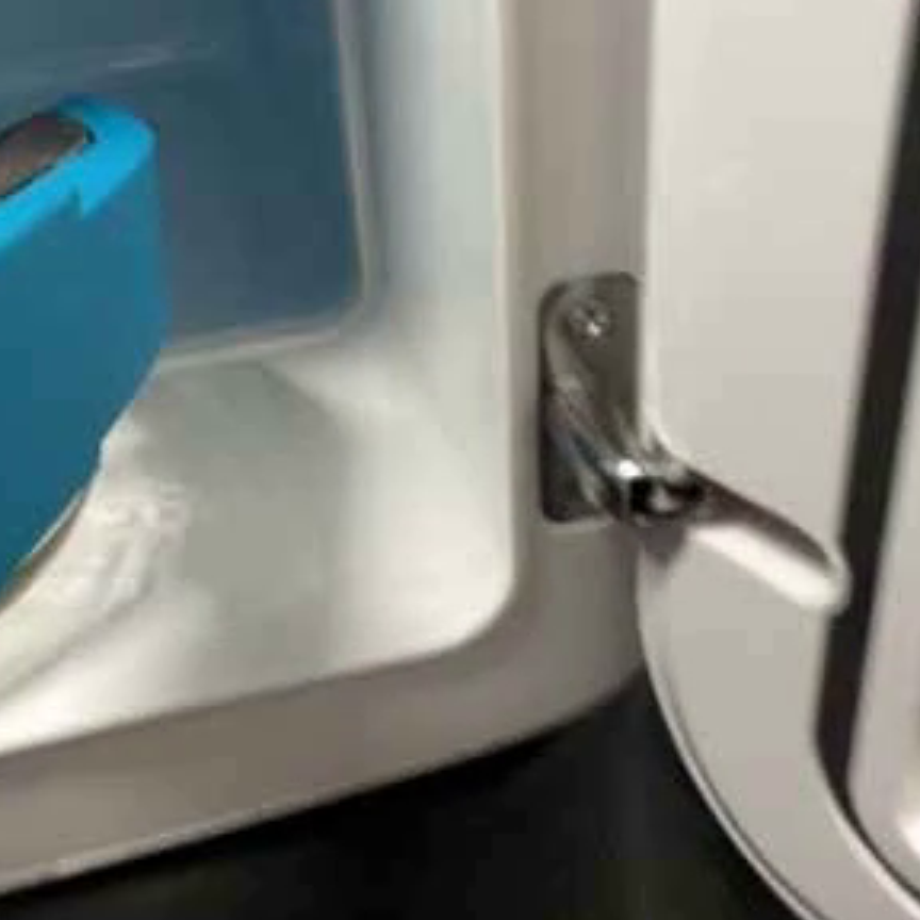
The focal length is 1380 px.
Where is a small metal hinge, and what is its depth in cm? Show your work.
Pixel: (605, 464)
Endpoints: (632, 279), (632, 522)
Span in pixels = 522 - 279 = 243 px
Real span ≈ 2.6 cm
Depth = focal length · real span / span in pixels = 1380 · 2.6 / 243 = 14.8 cm
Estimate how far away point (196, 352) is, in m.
0.230
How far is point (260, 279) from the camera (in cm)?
24.0
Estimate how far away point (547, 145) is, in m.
0.147
